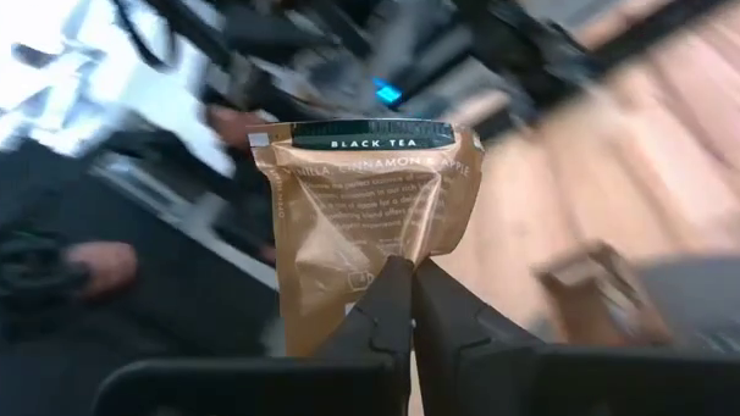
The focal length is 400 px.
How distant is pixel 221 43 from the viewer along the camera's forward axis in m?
0.253

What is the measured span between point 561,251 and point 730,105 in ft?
0.755

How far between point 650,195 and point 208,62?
44.1cm

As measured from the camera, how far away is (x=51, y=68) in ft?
10.459

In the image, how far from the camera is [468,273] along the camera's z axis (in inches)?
21.01

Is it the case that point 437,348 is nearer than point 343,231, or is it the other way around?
point 437,348

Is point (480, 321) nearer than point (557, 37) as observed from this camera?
Yes

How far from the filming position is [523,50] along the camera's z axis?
572mm

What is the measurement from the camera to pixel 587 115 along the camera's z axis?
55.7cm

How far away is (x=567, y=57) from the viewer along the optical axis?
59.9cm

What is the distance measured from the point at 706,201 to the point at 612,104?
21.4cm

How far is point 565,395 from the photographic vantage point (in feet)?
0.119

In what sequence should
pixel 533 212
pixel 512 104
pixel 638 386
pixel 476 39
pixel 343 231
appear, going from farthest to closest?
pixel 512 104 → pixel 476 39 → pixel 533 212 → pixel 343 231 → pixel 638 386

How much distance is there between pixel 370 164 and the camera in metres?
0.102

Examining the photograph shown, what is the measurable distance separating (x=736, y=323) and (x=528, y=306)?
17.6cm

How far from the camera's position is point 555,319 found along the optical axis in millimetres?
356

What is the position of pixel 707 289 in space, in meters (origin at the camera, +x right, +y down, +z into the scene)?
(0.281, 0.068, 0.326)

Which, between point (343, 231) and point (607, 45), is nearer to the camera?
point (343, 231)

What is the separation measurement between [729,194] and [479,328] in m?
0.431

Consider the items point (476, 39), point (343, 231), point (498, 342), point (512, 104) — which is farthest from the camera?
point (512, 104)

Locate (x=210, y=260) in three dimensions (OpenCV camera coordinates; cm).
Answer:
(-93.1, 30.7, 230.2)

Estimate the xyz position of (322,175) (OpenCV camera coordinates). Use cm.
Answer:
(-1.2, -0.8, 10.2)

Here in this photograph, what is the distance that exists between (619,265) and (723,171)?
0.162 meters
